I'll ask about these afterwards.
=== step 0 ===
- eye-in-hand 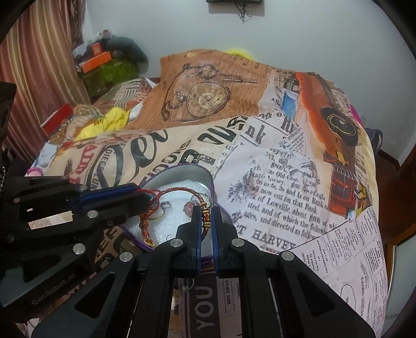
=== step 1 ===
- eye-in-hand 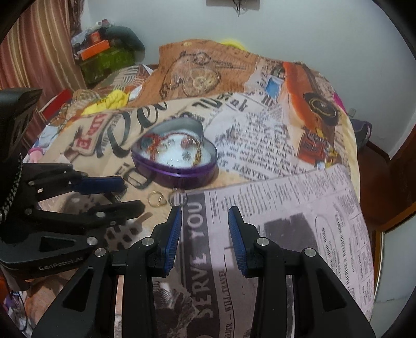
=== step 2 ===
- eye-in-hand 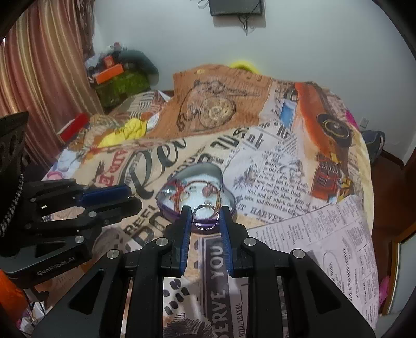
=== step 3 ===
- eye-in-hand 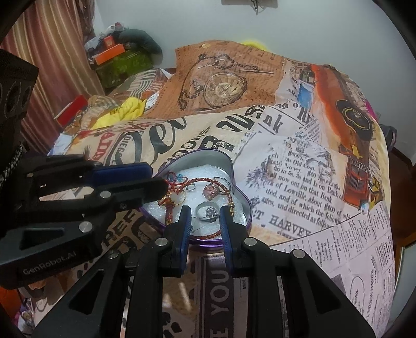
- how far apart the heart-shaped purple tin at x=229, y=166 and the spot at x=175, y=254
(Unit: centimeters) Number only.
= 10.6
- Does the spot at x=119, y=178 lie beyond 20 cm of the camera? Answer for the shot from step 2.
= Yep
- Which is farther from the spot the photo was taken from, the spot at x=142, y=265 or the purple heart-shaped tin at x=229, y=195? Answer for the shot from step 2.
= purple heart-shaped tin at x=229, y=195
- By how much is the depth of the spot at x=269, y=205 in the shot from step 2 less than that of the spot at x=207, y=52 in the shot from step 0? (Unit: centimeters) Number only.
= 28.8
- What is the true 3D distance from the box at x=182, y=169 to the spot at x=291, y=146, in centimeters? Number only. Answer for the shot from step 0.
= 20.6
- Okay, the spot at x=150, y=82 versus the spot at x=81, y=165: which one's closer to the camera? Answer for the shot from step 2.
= spot at x=81, y=165
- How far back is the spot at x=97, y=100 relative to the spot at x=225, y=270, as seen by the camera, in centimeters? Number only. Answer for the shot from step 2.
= 125.0
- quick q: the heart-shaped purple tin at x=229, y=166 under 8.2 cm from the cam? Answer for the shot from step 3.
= Nope
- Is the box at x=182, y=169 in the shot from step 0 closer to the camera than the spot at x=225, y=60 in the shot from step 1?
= Yep
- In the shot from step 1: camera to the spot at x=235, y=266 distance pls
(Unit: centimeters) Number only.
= 12.8
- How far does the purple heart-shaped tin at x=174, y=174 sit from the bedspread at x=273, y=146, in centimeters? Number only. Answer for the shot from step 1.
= 15.0
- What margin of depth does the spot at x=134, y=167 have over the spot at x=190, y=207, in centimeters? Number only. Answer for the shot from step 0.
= 8.9
